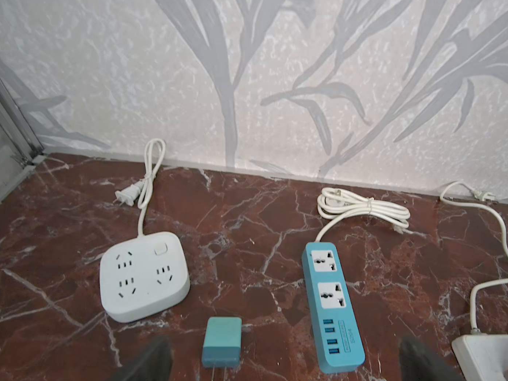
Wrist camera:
(1) The teal plug seen at (221, 342), left or right of the fingertips, and how much? No need to be exact.
Solution: left by 0.07 m
(2) how should the end effector move to reach the white square power strip seen at (487, 354), relative to itself
No need to be exact.
Solution: right by 0.26 m, down by 0.20 m, forward by 0.14 m
(3) In order to align with the blue power strip seen at (335, 332), should the arm translate left or right?
Solution: right
(4) How far should you strafe to line up with the rounded square white socket block seen at (145, 285)? No need to be exact.
Solution: left by 0.17 m
(5) How much does the wrist need to advance for the fingertips to be even with the teal plug seen at (221, 342)? No need to be exact.
Solution: 0.13 m
